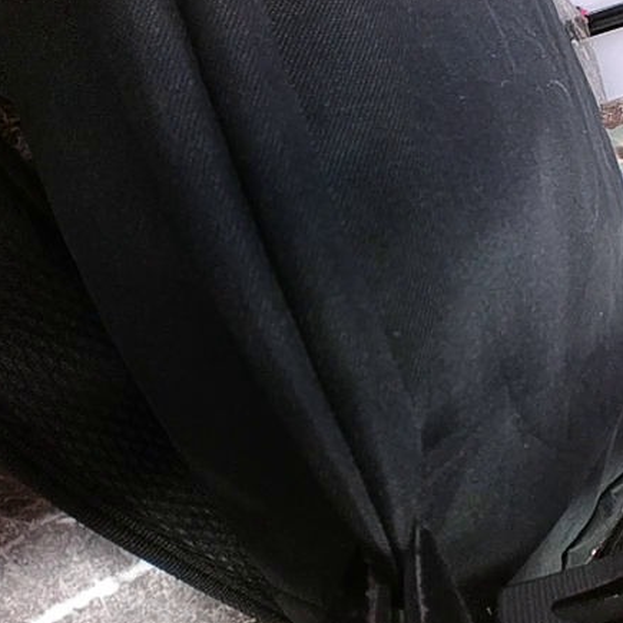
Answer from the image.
Is the bag at x=298, y=311 less than 3 inches from where the fingers end? (Y/N)

Y.

